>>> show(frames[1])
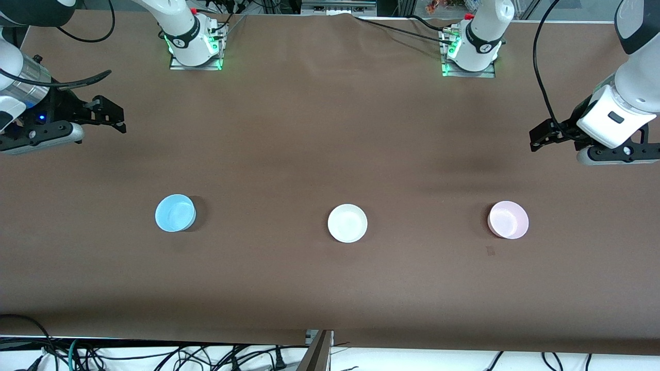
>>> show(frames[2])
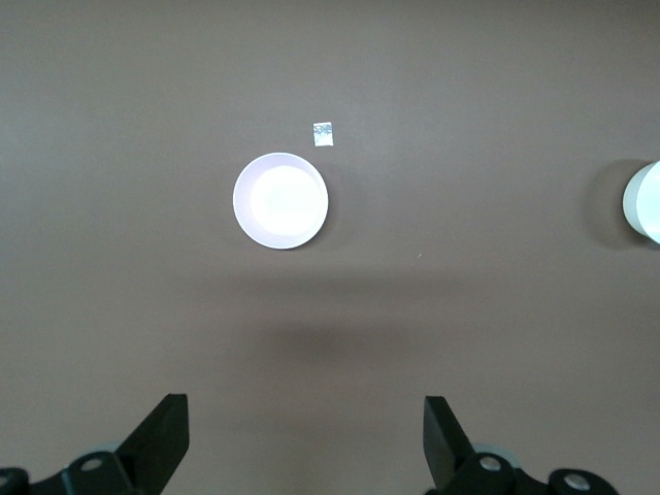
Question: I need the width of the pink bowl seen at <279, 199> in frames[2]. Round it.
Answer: Approximately 12 centimetres.

